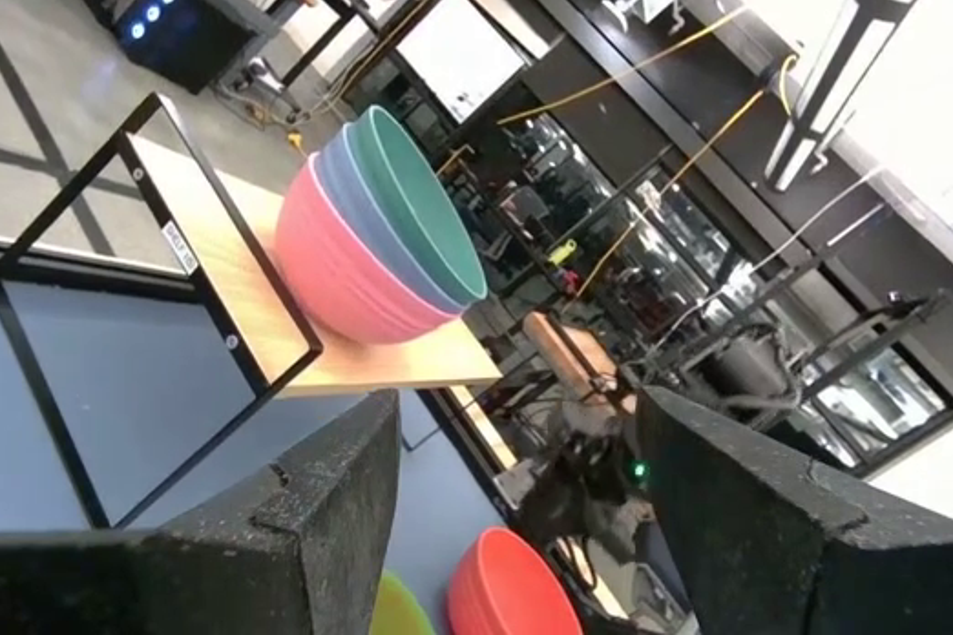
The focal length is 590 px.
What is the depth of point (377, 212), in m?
0.335
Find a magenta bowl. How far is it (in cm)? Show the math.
Pixel: (353, 296)
Opposite edges: (283, 202), (402, 340)
Span in the image = √((402 − 283)² + (340 − 202)²) = 182 px
True span ≈ 11.5 cm
Distance from the camera = focal length × true span / span in the image = 590 × 11.5 / 182 = 37.3 cm
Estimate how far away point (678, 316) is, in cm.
339.0
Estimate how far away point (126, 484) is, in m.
0.377
